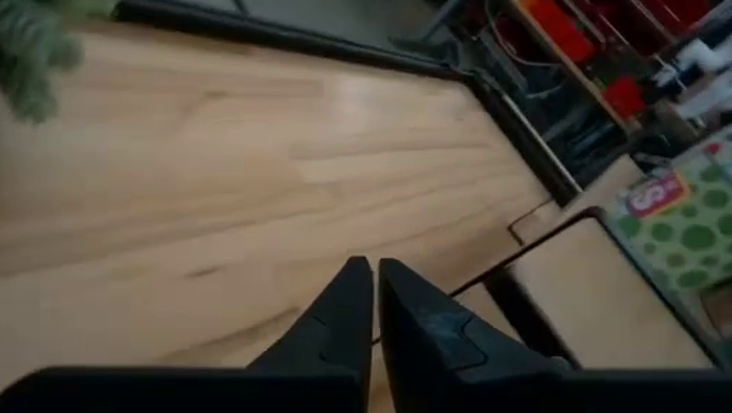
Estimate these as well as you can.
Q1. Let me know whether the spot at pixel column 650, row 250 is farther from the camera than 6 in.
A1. yes

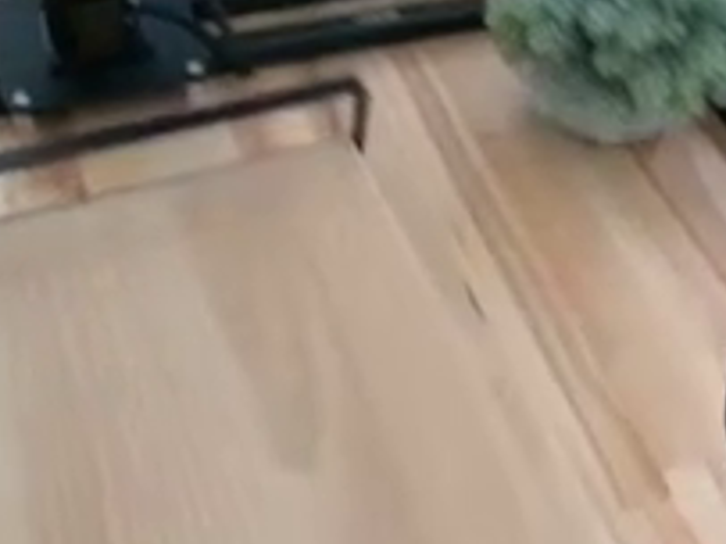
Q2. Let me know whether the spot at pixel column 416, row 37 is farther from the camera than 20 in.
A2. yes

